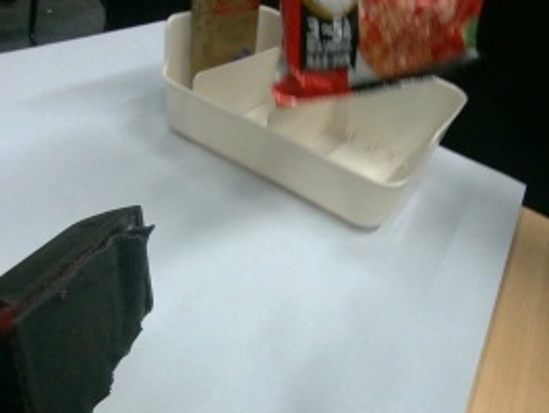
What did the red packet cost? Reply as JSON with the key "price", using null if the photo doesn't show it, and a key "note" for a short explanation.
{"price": null, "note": "The photo doesn't show what the red packet cost."}
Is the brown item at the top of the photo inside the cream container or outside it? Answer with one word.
Inside
Which is farther from the spot the photo was taken from, the tray @ (318, 164) or point (133, 50)?
Point (133, 50)
Answer this for the image: point (347, 17) closer to the camera than point (110, 88)?
Yes
is the camera less than 0.9 m away from the spot @ (222, 9)
Yes
How far does point (235, 293) lie from the point of view of this shot?
0.280 m
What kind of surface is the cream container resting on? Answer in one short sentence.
It is resting on a flat white surface.
